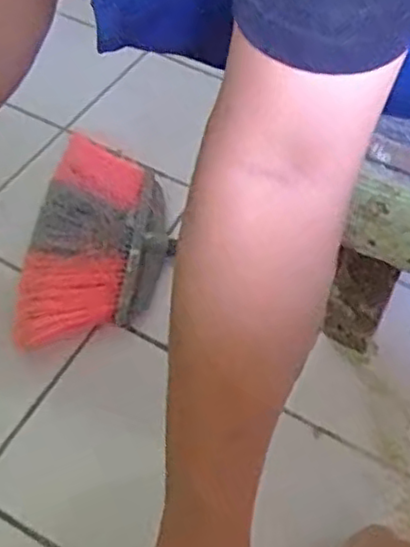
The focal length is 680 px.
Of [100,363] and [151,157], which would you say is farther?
[151,157]

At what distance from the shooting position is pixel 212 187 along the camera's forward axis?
0.329m

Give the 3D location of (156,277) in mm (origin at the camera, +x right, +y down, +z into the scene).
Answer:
(-54, 3, 783)

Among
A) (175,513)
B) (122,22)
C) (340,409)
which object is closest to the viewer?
(175,513)

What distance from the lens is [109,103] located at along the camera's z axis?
950 mm

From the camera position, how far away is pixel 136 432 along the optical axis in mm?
695

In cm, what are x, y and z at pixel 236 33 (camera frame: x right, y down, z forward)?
(1.4, -10.7, 29.4)

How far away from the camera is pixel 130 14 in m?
0.464

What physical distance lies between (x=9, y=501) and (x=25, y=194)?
37.3cm

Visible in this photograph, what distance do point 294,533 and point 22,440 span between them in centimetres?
27.3

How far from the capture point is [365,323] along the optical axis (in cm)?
67.8

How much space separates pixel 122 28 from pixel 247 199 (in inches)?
8.79

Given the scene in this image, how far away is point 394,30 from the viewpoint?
10.31 inches

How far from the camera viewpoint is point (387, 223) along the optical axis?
0.544m

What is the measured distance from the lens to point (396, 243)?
1.821 ft

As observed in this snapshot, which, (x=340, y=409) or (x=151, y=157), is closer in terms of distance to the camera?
(x=340, y=409)

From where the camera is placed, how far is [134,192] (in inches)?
31.96

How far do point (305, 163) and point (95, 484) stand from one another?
0.451m

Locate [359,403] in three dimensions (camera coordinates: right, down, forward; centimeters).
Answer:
(16.3, 13.5, 72.5)

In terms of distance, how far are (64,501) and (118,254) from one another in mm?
256

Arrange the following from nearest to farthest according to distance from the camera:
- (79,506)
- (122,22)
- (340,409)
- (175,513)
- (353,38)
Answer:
(353,38) < (175,513) < (122,22) < (79,506) < (340,409)

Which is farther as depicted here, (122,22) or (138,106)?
(138,106)

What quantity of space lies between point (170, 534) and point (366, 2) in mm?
317
